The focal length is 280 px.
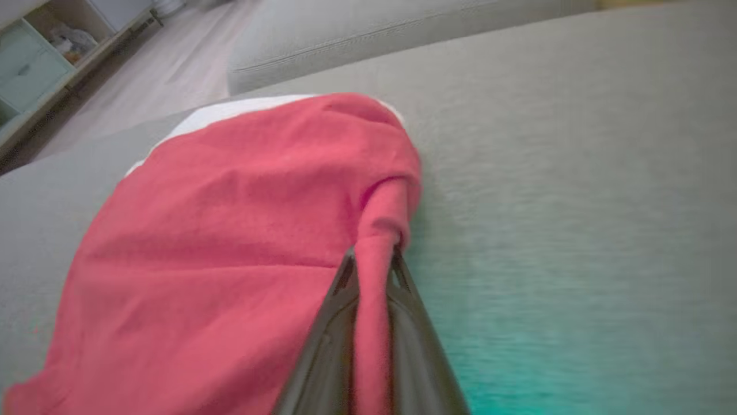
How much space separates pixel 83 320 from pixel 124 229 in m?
0.045

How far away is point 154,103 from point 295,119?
1.703 meters

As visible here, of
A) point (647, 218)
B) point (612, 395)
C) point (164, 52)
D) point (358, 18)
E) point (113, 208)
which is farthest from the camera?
point (164, 52)

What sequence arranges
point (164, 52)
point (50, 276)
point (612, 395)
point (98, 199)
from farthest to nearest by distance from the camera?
point (164, 52) → point (98, 199) → point (50, 276) → point (612, 395)

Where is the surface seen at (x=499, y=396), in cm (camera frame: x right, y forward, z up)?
(4.3, 9.1, -5.4)

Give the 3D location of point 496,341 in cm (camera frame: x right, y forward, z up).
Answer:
(4.5, 10.0, -3.9)

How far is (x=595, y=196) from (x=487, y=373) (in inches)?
3.49

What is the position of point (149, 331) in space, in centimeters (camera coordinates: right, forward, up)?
(-8.6, 10.9, -4.0)

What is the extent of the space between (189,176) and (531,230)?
0.528ft

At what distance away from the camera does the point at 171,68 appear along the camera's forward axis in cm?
158.8

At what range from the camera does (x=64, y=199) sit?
0.810 ft

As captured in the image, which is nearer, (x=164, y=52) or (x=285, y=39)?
(x=285, y=39)

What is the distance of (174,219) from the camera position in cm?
12.6

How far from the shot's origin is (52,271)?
0.613 feet

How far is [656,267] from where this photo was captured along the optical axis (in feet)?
0.327

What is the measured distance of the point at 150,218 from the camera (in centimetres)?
12.8

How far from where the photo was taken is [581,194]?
122mm

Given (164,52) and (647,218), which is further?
(164,52)

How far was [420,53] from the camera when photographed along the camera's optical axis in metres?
0.233

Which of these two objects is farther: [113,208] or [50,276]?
[50,276]

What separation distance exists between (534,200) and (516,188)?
0.010m

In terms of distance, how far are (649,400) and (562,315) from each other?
33 millimetres

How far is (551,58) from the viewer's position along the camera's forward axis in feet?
0.606
